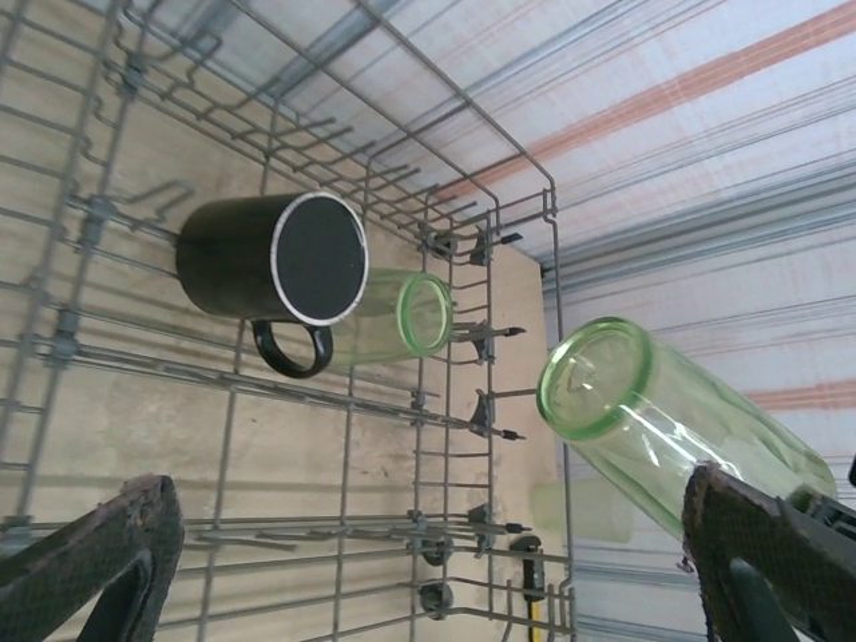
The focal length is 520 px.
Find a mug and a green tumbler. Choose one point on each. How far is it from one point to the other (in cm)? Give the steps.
Mug: at (262, 260), depth ≈ 28.4 cm
Green tumbler: at (399, 321), depth ≈ 37.2 cm
Offset across the image ≈ 7.8 cm
Depth offset = 37.2 - 28.4 = 8.8 cm
Straight-line distance = √(offset across the image² + depth offset²) = √(7.8² + 8.8²) = 11.8 cm
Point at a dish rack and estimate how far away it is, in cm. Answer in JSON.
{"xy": [111, 63], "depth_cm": 33.8}
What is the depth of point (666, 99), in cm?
53.3
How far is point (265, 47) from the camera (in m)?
0.456
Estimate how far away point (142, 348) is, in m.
0.354
